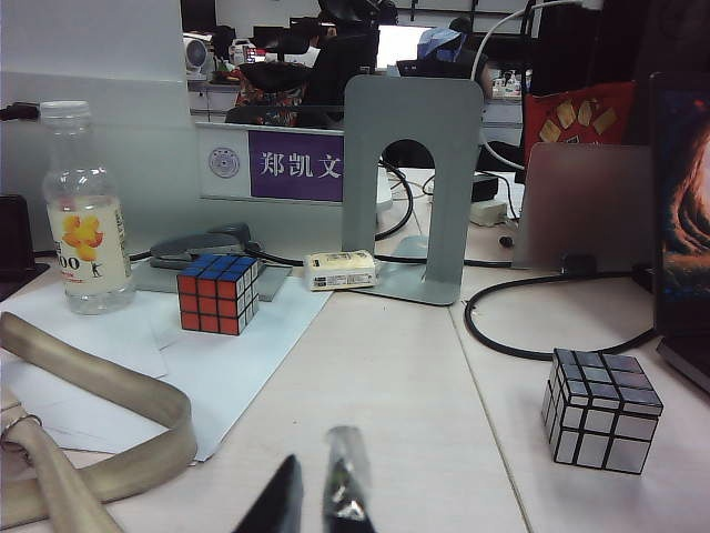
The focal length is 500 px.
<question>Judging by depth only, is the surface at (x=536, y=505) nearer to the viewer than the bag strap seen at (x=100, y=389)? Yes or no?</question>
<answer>yes</answer>
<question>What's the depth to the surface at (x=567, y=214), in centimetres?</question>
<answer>63.3 centimetres</answer>
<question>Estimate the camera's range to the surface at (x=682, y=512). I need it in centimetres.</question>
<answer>30.9 centimetres</answer>
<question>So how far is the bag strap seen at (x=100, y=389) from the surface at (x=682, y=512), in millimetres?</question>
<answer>412 millimetres</answer>
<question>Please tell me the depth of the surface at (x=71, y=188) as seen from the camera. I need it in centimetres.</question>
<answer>46.7 centimetres</answer>
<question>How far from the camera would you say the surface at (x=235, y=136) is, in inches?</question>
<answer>23.1 inches</answer>
